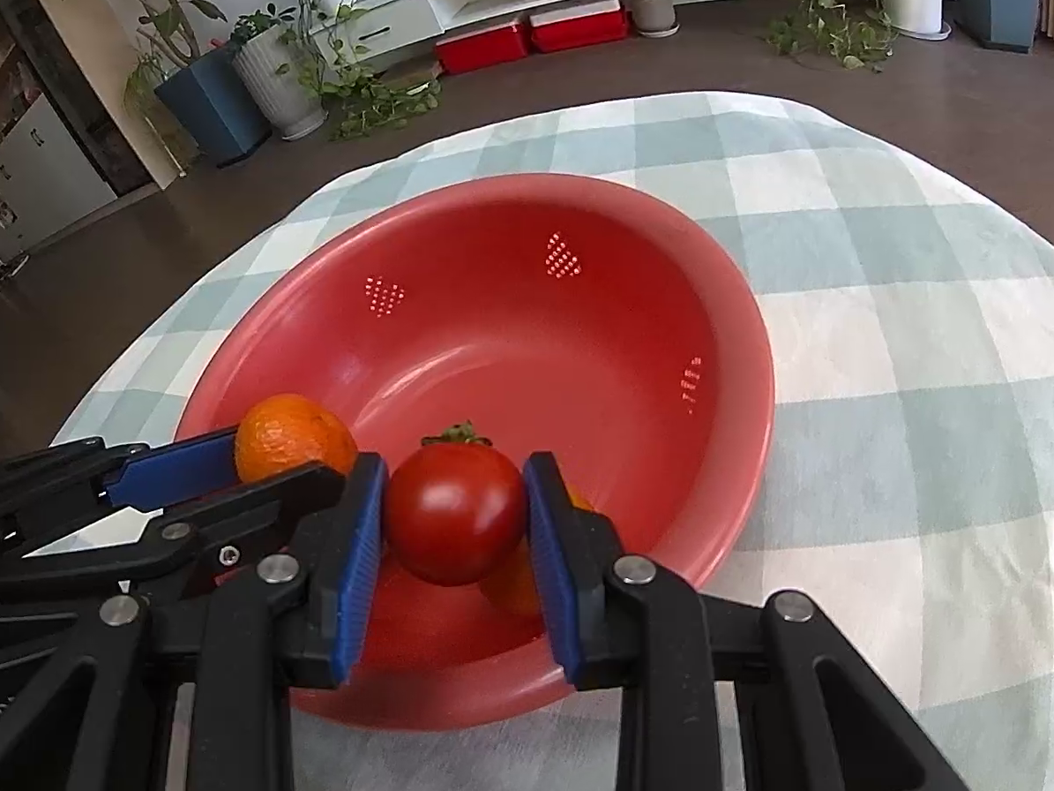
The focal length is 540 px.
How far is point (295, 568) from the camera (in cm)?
7.8
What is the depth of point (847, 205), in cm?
20.4
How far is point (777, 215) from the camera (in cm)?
21.9
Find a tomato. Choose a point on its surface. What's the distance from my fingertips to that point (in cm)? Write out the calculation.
Where the fingertips would meet: at (457, 481), depth ~ 12.9 cm
Tomato: at (452, 505), depth ~ 10.3 cm
Ahead = object depth - fingertip depth = 10.3 - 12.9 = -2.6 cm
Right of the fingertips ~ -0.1 cm
Down from the fingertips ~ -0.2 cm
Straight-line distance = sqrt(ahead**2 + right**2 + down**2) = sqrt((-2.6)**2 + (-0.1)**2 + (-0.2)**2) = 2.6 cm
